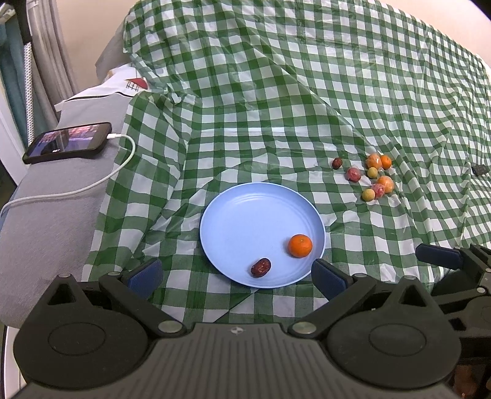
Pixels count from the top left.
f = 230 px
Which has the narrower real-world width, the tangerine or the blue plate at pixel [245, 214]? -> the tangerine
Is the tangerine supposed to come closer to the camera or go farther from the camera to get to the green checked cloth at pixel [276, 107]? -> farther
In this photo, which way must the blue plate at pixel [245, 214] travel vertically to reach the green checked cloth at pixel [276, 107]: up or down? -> up
